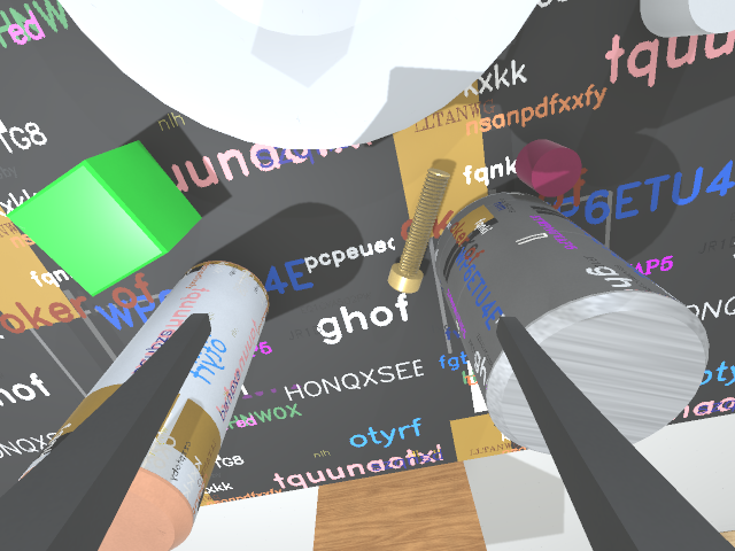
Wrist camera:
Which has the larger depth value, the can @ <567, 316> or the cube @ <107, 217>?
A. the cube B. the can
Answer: A
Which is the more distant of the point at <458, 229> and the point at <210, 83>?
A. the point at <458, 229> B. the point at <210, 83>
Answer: A
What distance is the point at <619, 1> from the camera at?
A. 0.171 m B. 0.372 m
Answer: A
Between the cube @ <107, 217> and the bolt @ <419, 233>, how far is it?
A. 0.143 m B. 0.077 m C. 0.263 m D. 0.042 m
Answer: A
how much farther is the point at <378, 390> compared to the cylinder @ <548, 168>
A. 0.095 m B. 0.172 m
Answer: A
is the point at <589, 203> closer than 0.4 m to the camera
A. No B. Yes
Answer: B
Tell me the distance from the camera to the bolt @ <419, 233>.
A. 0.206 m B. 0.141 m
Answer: A
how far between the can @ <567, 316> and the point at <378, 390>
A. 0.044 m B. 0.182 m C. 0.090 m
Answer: B
